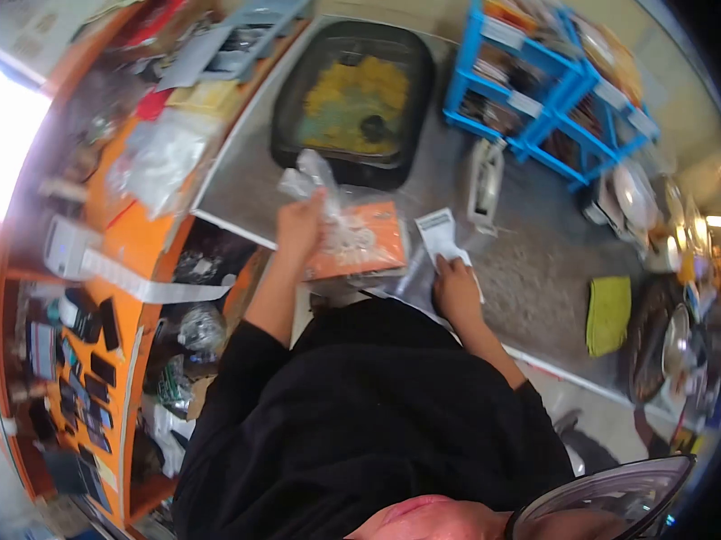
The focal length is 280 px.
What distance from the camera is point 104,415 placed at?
53.6 centimetres

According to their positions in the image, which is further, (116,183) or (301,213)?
(116,183)

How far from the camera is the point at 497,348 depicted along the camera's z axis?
0.411 m

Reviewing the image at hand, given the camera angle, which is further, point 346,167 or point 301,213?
point 346,167

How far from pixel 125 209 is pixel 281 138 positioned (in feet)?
1.787

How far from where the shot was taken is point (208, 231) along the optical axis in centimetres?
111.0

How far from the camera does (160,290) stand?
631mm

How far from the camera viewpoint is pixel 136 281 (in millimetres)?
581

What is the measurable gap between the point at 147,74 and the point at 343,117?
0.788m

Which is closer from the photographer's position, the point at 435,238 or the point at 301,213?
the point at 301,213

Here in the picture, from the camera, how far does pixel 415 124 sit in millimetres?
574

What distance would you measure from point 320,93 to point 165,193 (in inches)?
18.37

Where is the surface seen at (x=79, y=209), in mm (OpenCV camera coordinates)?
(-964, -215, 571)

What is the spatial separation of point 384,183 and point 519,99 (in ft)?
1.086

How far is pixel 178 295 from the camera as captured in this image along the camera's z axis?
28.41 inches

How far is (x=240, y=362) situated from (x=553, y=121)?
700 millimetres

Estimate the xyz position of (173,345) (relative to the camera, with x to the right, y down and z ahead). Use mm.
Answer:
(-893, 374, 1094)

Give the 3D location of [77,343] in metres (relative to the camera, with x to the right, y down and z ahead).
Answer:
(-0.969, 0.268, 0.555)

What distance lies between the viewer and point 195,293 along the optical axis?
2.723ft

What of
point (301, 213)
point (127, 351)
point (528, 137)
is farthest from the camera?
point (127, 351)

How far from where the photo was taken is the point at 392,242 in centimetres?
45.4

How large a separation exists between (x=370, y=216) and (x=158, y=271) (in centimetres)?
58.9

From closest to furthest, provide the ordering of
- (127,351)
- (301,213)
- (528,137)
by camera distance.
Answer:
(301,213)
(528,137)
(127,351)
